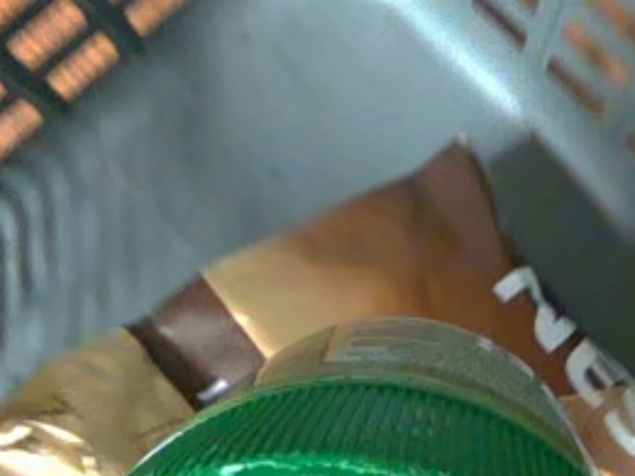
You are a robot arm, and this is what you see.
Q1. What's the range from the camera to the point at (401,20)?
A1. 301mm.

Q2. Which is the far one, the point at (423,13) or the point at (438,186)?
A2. The point at (423,13).

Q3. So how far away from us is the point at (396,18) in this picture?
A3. 301mm.

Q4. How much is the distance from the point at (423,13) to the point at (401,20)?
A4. 9mm.

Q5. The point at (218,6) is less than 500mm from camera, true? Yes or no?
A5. Yes.

